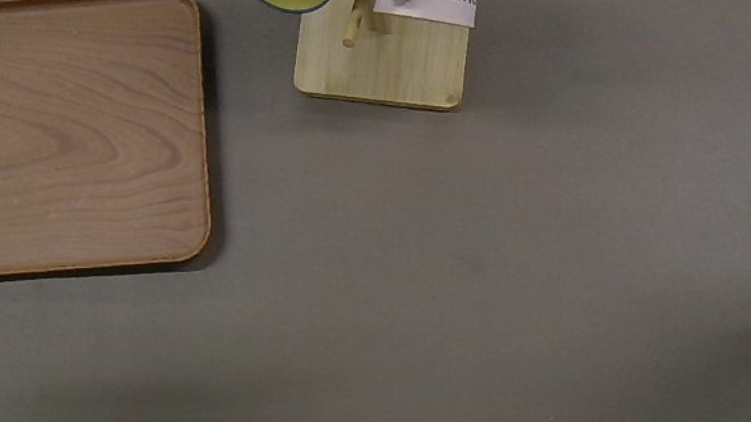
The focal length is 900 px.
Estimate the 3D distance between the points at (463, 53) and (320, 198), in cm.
19.5
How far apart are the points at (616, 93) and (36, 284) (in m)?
0.58
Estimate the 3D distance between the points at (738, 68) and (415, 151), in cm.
32.4
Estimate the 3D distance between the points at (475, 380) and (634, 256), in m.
0.19
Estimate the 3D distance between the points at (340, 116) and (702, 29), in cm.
36.2
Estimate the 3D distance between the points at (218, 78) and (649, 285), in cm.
45.8
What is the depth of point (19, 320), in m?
0.84
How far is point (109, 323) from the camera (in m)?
0.85
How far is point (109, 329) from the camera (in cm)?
84.8
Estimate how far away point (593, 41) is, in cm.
87.9
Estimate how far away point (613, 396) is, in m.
0.85
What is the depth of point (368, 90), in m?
0.86
